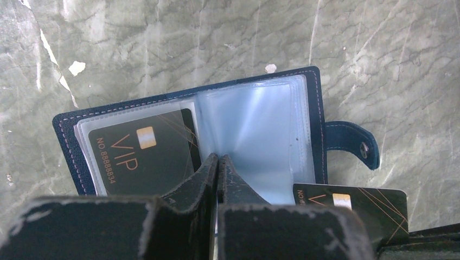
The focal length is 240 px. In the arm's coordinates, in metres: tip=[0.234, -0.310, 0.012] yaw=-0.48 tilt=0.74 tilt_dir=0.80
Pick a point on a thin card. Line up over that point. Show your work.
Thin card: pixel (144, 148)
Spot straight below the gripper: (217, 155)
Offset right in the picture ≈ -0.044 m
Offset up in the picture ≈ 0.012 m
Picture right, in the arm's axes = (cos(yaw), sin(yaw)) = (cos(-0.48), sin(-0.48)) = (0.887, -0.462)
Picture up, in the arm's axes = (-sin(yaw), cos(yaw)) = (0.462, 0.887)
Move = offset right · picture right + offset up · picture up = -0.044 · (0.887, -0.462) + 0.012 · (0.462, 0.887) = (-0.033, 0.031) m
Goal = tip + move = (0.234, -0.310) + (-0.033, 0.031) = (0.201, -0.279) m
Distance to move = √((-0.033)² + 0.031²) = 0.045 m
Lined up before moving (within 0.02 m)? 0.045 ≥ 0.02, so no
